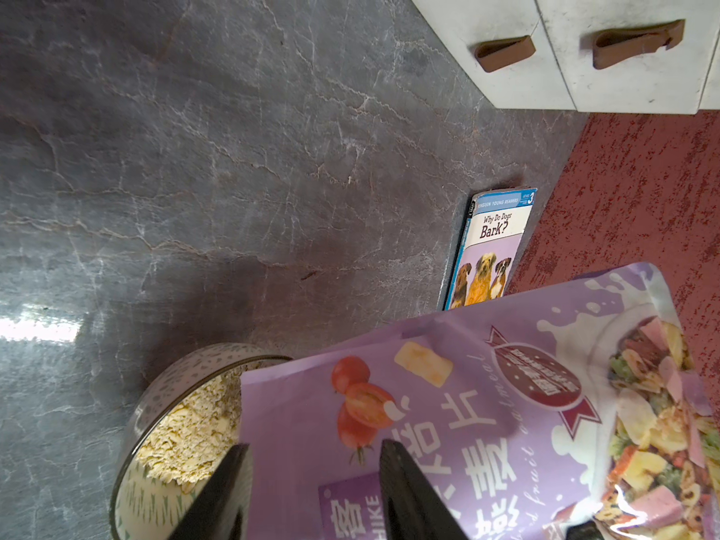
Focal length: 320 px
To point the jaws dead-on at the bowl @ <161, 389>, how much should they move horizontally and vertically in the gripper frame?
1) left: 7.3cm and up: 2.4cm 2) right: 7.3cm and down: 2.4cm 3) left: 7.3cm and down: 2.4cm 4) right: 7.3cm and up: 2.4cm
3

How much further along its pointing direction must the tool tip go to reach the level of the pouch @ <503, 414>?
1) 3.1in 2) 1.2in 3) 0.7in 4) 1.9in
2

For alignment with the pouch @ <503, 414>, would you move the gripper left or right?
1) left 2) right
2

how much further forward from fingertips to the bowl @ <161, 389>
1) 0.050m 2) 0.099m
1

